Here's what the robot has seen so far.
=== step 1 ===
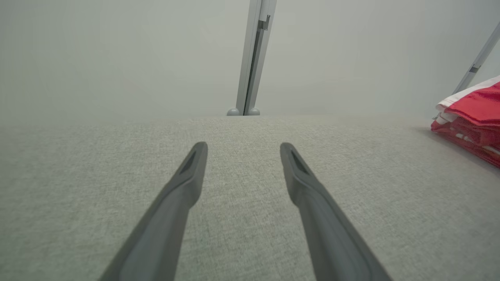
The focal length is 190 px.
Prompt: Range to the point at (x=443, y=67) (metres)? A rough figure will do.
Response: approximately 0.77 m

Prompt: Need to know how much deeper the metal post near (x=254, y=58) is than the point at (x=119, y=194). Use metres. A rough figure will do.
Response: approximately 0.41 m

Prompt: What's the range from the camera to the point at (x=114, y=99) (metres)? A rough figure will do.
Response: approximately 0.47 m

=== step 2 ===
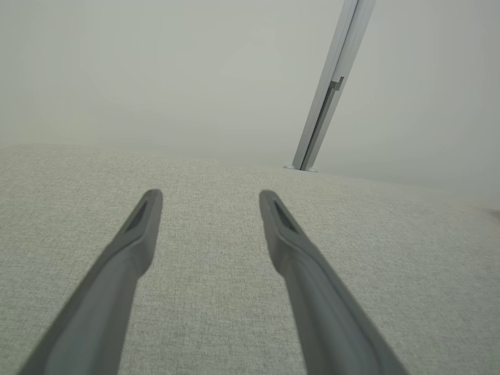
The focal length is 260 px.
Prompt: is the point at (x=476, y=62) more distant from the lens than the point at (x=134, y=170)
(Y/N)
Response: Y

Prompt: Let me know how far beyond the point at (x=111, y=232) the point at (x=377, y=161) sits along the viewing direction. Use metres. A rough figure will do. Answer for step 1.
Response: approximately 0.11 m

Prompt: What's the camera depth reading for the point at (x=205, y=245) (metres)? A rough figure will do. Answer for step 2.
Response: approximately 0.25 m

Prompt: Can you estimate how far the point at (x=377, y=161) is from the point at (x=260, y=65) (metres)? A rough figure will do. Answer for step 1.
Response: approximately 0.42 m

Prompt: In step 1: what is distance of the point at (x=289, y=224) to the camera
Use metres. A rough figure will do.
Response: approximately 0.13 m

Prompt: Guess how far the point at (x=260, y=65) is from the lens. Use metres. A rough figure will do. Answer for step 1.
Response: approximately 0.55 m

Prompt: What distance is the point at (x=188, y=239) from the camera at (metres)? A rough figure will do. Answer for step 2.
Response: approximately 0.26 m

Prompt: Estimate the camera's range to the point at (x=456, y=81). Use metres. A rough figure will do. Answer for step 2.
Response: approximately 0.70 m

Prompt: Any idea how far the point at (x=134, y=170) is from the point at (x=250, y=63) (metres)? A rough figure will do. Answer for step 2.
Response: approximately 0.43 m

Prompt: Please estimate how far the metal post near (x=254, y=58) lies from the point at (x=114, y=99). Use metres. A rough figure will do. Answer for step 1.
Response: approximately 0.38 m

